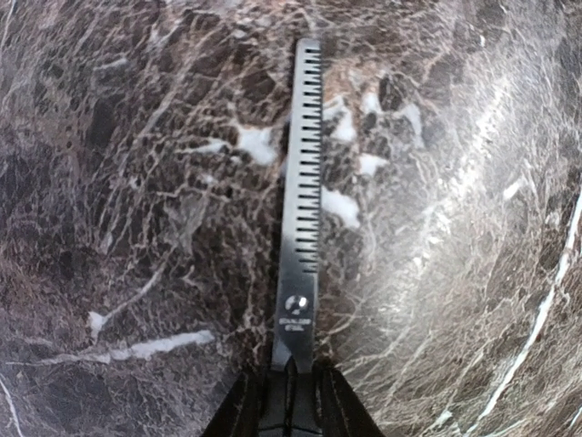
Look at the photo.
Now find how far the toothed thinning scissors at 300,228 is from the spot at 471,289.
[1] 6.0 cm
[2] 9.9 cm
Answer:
1
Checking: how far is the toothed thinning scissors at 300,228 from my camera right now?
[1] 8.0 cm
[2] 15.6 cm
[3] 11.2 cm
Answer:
1
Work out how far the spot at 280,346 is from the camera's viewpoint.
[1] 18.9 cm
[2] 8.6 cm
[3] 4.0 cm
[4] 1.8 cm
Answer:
2
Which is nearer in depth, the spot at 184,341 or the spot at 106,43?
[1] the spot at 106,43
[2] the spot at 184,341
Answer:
1
